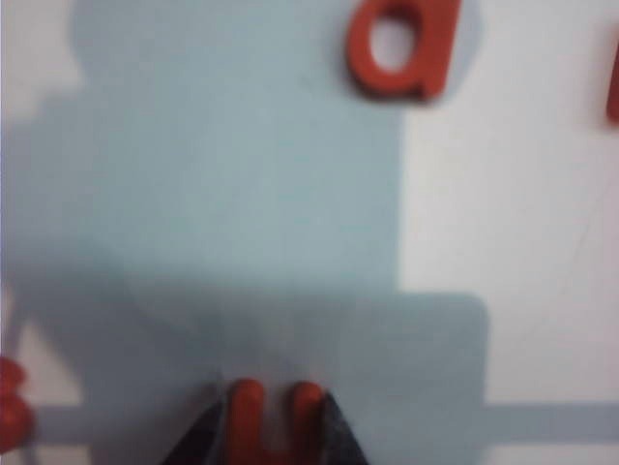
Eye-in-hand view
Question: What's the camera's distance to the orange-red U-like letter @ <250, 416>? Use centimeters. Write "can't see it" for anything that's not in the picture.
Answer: It's 9.4 centimeters away.

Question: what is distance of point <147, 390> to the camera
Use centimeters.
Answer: Roughly 10.7 centimeters.

